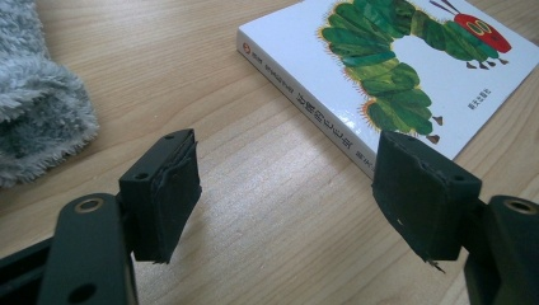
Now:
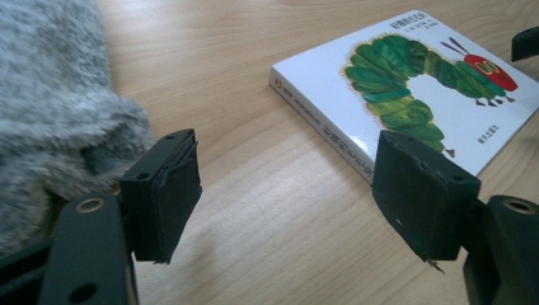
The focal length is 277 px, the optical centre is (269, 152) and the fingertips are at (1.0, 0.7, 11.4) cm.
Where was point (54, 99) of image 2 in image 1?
out of view
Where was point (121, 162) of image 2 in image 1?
[54, 141]
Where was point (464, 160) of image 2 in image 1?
[453, 128]
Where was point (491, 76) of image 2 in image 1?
[483, 37]
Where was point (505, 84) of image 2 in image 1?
[498, 45]
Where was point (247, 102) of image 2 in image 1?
[211, 70]
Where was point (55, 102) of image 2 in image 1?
out of view
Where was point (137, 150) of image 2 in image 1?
[74, 127]
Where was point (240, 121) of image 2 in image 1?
[203, 91]
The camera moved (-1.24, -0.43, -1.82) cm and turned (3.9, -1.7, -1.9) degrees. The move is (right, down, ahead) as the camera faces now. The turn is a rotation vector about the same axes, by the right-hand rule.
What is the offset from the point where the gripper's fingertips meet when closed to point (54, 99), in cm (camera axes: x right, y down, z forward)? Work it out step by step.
Same point in image 1: out of view, so can't triangulate
Depth ~ 12.0 cm
Right of the camera = (x - centre x) * depth / focal length = (54 - 269) * 12.0 / 277 = -9.3 cm
Down from the camera = (y - centre y) * depth / focal length = (99 - 152) * 12.0 / 277 = -2.3 cm
Offset = (right, down, depth) - fingertips = (-9.3, -2.3, 12.0) - (1.0, 0.7, 11.4) = (-10.3, -3.0, 0.6) cm
Would closing now pinch that exact spot? no
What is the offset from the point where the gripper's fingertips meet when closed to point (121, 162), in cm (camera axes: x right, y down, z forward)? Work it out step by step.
Same point in image 1: (54, 141)
Lens distortion: small
Corrected for the turn = (54, 141) rotated by (-3.9, 1.7, 1.9) degrees = (67, 153)
Disparity in x = 67 - 121 = -54 px
Pixels from centre = 67 - 269 = -202 px
Depth = (focal length * move right - pixels from centre * move ahead) / disparity = (277 * (-1.24) - (-202) * (-1.82)) / (-54) = (-343.48 - 367.64) / (-54) = -711.12 / (-54) = 13.2 cm
Right of the camera = (x - centre x) * depth / focal length = (121 - 269) * 13.2 / 277 = -7.1 cm
Down from the camera = (y - centre y) * depth / focal length = (162 - 152) * 13.2 / 277 = 0.5 cm
Offset = (right, down, depth) - fingertips = (-7.1, 0.5, 13.2) - (1.0, 0.7, 11.4) = (-8.1, -0.2, 1.8) cm
Would closing now pinch that exact spot? no
